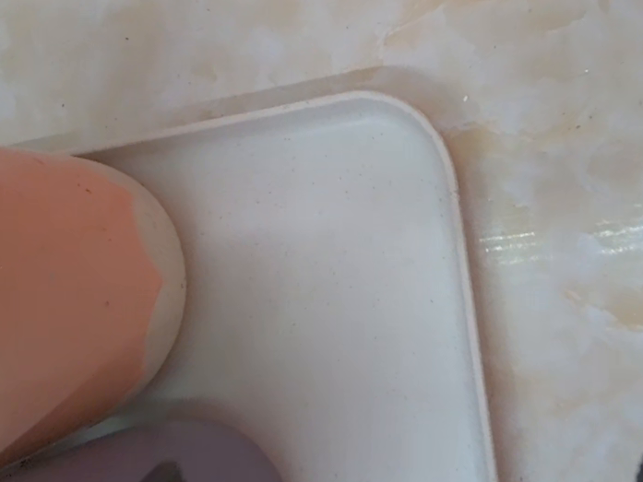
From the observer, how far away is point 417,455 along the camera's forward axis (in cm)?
21.3

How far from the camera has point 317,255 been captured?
0.741 feet

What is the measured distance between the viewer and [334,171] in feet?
0.734

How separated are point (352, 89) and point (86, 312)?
0.109 metres

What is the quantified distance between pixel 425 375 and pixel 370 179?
0.065 metres

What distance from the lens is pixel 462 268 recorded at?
0.201m

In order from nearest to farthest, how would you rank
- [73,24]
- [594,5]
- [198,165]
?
[594,5] → [198,165] → [73,24]

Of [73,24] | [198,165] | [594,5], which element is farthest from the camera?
[73,24]

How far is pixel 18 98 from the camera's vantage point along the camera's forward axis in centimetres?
27.8

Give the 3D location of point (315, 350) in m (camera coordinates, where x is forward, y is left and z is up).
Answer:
(0.226, 0.000, -0.034)

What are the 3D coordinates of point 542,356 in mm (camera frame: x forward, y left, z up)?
(199, -73, -34)

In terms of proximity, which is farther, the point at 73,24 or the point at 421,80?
the point at 73,24

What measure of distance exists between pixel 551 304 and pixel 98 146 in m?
0.175

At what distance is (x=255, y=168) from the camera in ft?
0.770

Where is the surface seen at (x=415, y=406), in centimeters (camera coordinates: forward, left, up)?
(21.3, -3.3, -5.0)

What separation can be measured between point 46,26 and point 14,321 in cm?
15.6

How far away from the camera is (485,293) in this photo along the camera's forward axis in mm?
206

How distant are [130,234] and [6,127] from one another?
0.110 meters

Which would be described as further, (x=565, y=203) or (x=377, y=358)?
(x=377, y=358)

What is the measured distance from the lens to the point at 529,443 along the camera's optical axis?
201mm

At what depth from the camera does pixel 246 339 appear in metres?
0.236

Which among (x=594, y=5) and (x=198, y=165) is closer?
(x=594, y=5)

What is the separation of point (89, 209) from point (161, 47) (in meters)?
0.084
